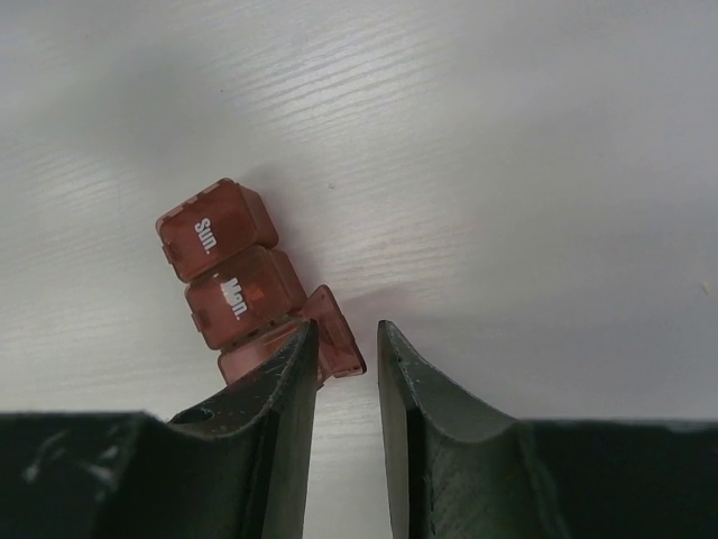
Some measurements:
the cap at (226, 219) span across (cm) = 3
longest extent of the cap at (226, 219) (cm) = 4
